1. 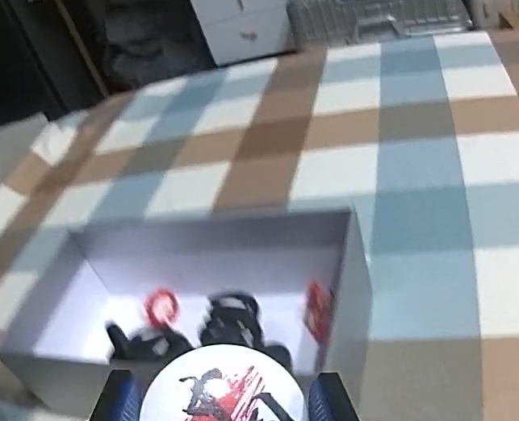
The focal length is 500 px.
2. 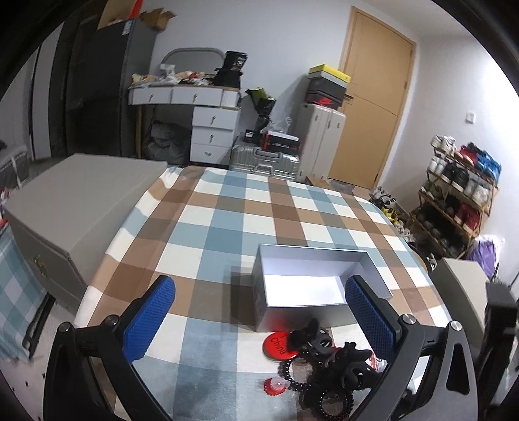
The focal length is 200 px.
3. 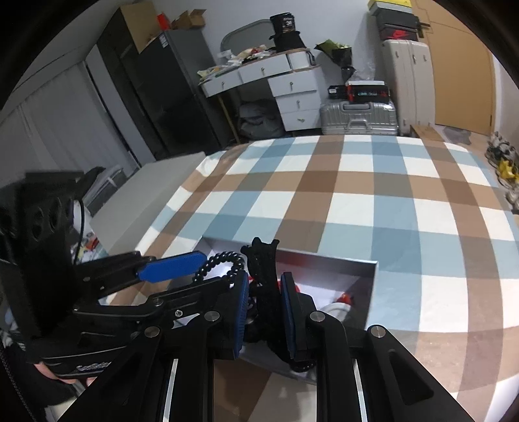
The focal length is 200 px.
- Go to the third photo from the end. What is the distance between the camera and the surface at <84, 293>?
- 12.0 inches
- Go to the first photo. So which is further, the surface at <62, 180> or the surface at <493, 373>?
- the surface at <62, 180>
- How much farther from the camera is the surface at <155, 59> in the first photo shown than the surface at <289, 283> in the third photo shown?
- 66.8 inches
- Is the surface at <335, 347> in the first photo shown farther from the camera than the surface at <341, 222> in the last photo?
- nope
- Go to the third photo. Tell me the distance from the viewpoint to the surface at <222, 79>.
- 48.8 inches
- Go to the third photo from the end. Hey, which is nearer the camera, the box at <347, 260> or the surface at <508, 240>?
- the box at <347, 260>
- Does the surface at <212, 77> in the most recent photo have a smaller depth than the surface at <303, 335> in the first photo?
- nope
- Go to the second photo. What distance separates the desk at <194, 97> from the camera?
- 47.0 inches
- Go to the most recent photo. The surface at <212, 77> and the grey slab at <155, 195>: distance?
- 56.7 inches
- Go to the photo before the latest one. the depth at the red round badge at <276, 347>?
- 7.6 inches
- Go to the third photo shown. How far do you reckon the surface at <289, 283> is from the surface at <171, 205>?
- 15.4 inches
